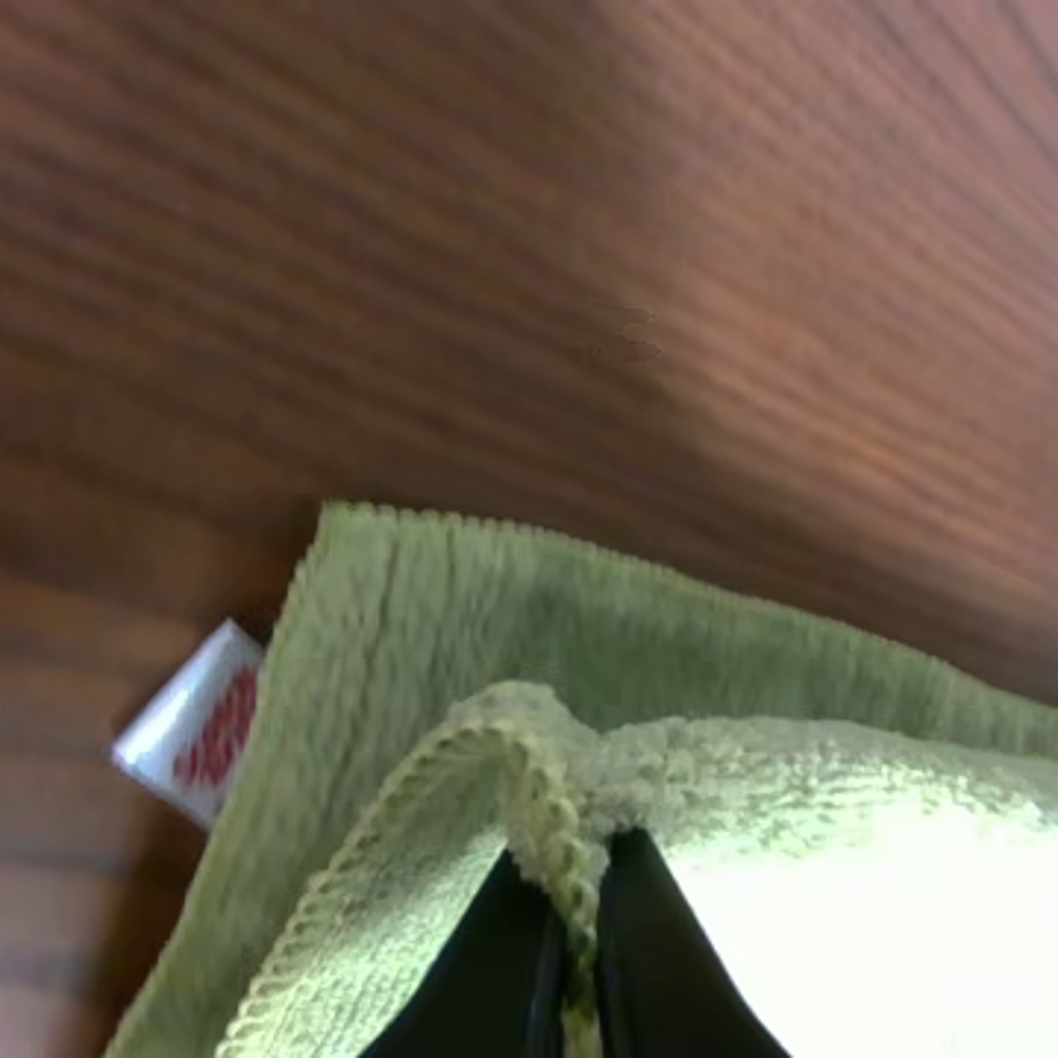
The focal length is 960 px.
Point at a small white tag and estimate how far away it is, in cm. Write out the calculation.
Position in the image: (177, 747)
Edge pixels: (158, 791), (259, 647)
Size in pixels = sqrt((259 - 158)^2 + (791 - 647)^2) = 176 px
Physical size: about 2.2 cm
Distance from the camera = focal length * physical size / size in pixels = 960 * 2.2 / 176 = 12.0 cm
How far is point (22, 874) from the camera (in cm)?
11.5
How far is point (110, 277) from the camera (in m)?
0.111
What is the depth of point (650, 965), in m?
0.064
